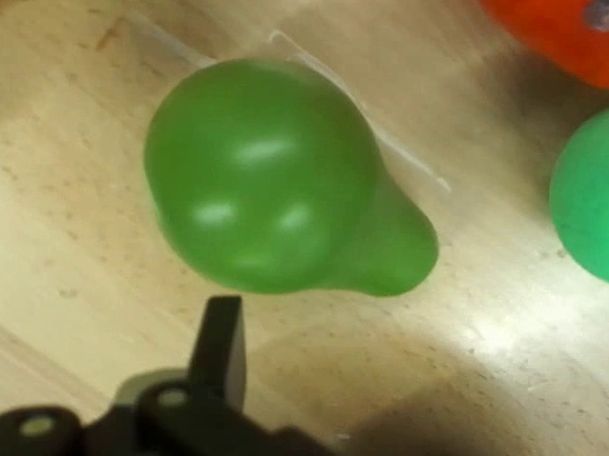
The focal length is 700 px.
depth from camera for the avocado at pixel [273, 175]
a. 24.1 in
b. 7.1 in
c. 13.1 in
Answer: b
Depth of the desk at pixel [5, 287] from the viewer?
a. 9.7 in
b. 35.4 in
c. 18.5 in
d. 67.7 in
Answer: a
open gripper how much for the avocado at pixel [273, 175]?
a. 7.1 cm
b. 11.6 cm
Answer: a
